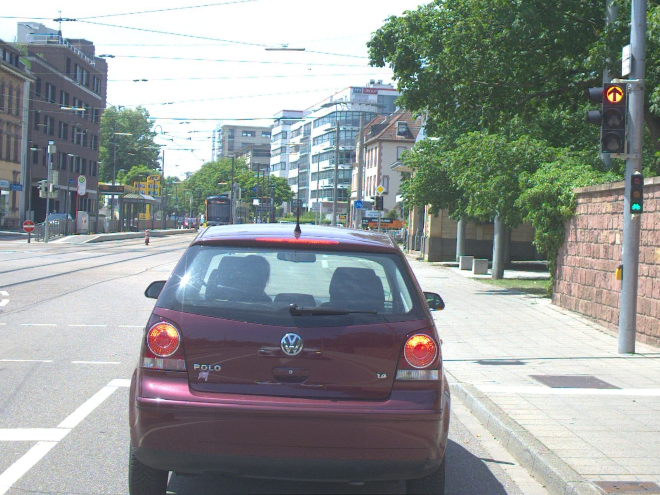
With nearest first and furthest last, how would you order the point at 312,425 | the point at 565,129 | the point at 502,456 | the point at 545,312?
the point at 312,425, the point at 502,456, the point at 545,312, the point at 565,129

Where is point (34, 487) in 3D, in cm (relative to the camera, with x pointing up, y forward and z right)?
(-130, 769, -161)

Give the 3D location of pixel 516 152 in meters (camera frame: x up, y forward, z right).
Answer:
(2.84, 42.68, 5.63)

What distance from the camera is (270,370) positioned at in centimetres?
672

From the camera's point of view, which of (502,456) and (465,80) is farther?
(465,80)

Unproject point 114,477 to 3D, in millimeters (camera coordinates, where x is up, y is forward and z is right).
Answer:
(-1315, 8144, -1241)

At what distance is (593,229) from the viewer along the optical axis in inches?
893

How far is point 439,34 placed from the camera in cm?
2769

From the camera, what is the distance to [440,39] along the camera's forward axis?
27.6 metres

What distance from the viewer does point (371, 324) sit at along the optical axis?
22.3 feet

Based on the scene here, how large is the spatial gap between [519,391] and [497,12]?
50.9 ft

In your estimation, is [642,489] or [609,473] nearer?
[642,489]

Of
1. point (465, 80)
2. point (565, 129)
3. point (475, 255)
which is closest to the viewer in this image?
point (465, 80)

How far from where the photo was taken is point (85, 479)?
797cm

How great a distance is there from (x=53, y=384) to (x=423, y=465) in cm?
620

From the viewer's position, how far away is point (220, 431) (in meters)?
6.66

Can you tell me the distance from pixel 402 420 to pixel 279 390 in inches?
23.6

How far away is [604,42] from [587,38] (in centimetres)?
43

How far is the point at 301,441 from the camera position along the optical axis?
6.68 meters

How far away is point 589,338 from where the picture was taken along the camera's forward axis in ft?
62.3

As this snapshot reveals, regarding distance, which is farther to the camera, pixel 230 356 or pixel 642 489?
pixel 642 489

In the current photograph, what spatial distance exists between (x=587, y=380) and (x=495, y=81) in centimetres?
1777

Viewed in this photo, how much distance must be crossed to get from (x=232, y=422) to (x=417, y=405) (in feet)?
2.93
